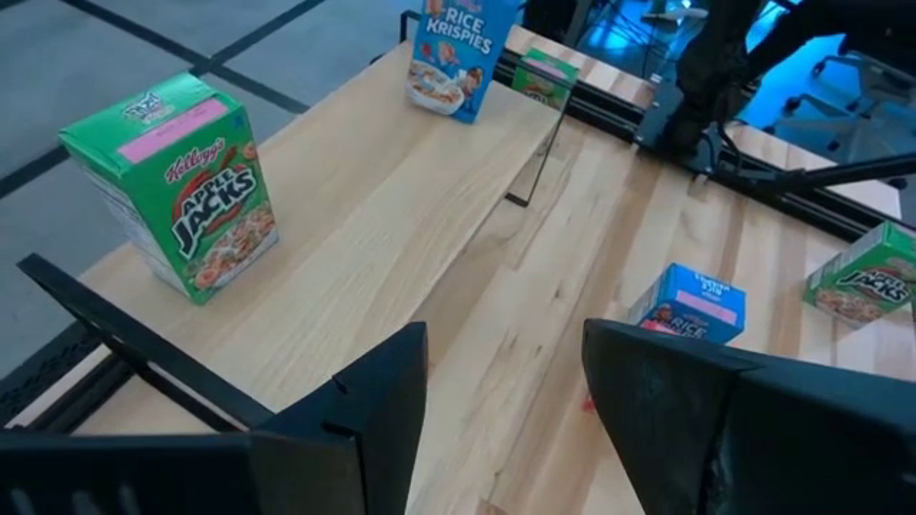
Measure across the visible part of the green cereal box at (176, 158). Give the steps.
Physical span: about 12.5 cm
Edge pixels: (134, 97), (249, 263)
Apparent span = sqrt((249 - 134)^2 + (263 - 97)^2) = 202 px
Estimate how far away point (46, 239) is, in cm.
135.4
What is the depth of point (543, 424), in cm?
44.9
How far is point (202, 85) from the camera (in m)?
0.24
